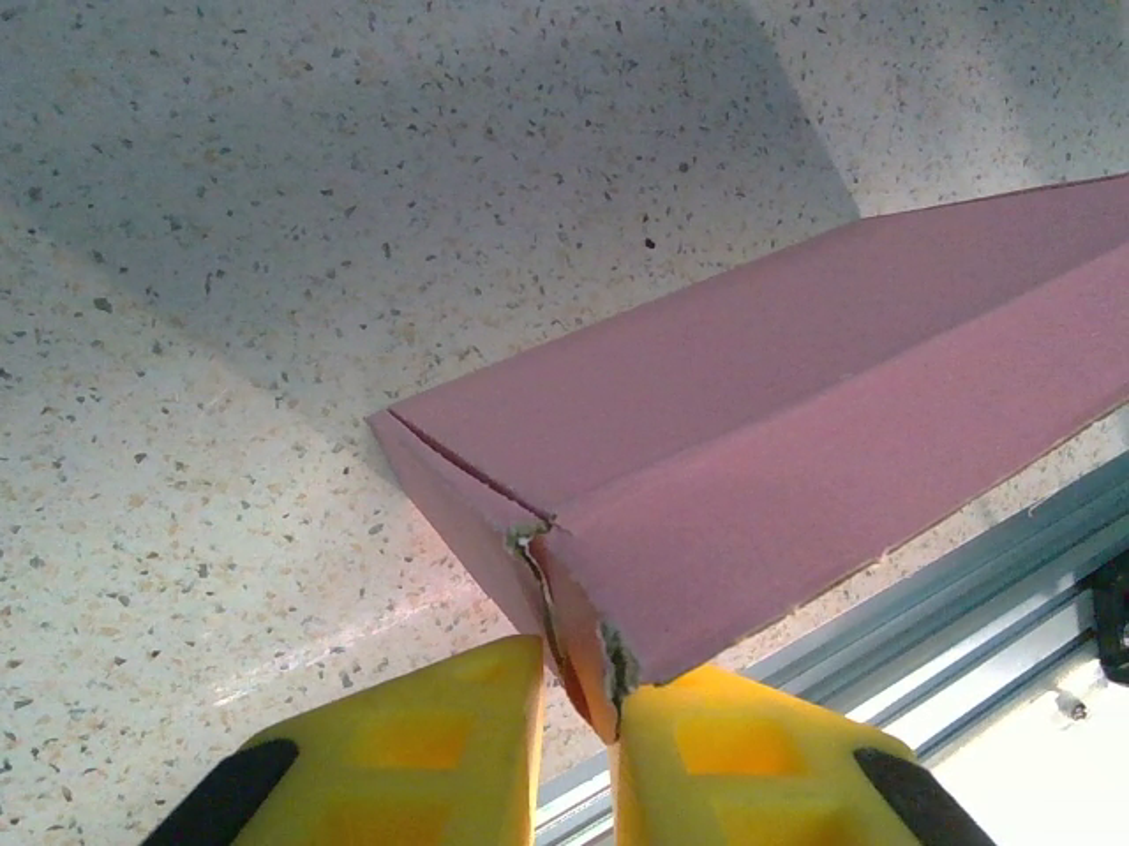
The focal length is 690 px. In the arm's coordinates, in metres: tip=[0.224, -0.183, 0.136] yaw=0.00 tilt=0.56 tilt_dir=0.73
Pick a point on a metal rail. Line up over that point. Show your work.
Metal rail: at (918, 608)
Going straight down, the gripper lands at: (572, 672)
Offset right in the image ≈ 0.228 m
Offset up in the image ≈ -0.073 m (measured in the arm's xy plane; from this camera angle, the point appears above the landing spot)
Image right, in the arm's axes = (cos(yaw), sin(yaw)) = (cos(0.00), sin(0.00)) = (1.000, 0.000)
Image up, in the arm's axes = (-sin(yaw), cos(yaw)) = (0.000, 1.000)
Move = offset right × image right + offset up × image up = 0.228 × (1.000, 0.000) + (-0.073) × (0.000, 1.000) = (0.228, -0.073) m
New position = tip + move = (0.224, -0.183) + (0.228, -0.073) = (0.452, -0.256) m
Length of the move = √(0.228² + (-0.073)²) = 0.239 m
Lined up before the move (within 0.02 m)? 0.239 ≥ 0.02, so no
